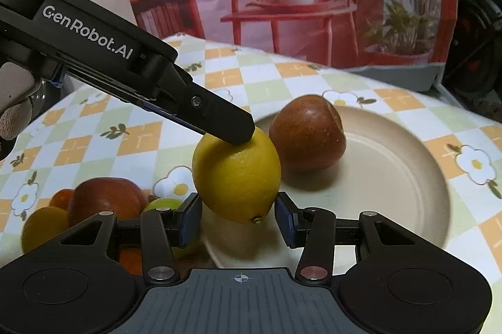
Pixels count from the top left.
Which way, right or left, should you tell someone standing behind the camera and facing the same way to turn so the beige plate near (386, 171) is straight ahead? Format: JSON
=> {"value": "right"}
Stitching this image onto the right end of a panorama, would the beige plate near (386, 171) sit nearer the stitch line than the far edge? Format: JSON
=> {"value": "no"}
